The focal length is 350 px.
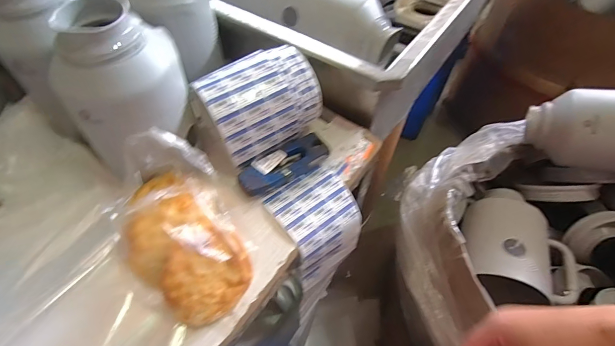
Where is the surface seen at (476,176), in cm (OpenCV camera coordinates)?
(29.6, 0.5, 62.3)

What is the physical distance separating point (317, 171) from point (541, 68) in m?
1.006

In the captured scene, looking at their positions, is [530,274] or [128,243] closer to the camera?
[128,243]

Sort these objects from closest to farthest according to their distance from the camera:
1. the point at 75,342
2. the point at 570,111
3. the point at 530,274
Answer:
the point at 75,342 → the point at 530,274 → the point at 570,111

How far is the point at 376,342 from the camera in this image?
911 millimetres

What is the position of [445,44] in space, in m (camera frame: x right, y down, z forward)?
(0.328, -0.305, 0.841)

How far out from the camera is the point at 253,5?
0.604 m

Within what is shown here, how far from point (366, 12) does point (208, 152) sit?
0.346 meters

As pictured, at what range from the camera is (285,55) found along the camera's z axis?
0.458 metres

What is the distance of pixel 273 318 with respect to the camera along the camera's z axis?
3.311 ft

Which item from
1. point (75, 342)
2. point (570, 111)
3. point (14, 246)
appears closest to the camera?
point (75, 342)

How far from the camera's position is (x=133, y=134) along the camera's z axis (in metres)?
0.355

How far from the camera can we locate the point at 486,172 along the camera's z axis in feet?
2.162

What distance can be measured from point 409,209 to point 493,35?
89.9cm

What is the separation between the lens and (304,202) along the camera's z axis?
0.455m

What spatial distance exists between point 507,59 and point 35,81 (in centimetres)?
128.3

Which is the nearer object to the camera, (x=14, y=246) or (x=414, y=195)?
(x=14, y=246)

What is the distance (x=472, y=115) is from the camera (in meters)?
1.520

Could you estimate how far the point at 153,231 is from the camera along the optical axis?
0.365 meters

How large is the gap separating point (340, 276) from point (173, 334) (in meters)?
0.790

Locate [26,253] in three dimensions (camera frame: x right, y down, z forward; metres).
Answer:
(-0.328, 0.094, 0.387)

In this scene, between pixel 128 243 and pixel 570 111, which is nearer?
pixel 128 243

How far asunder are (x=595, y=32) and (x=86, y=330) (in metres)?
1.337
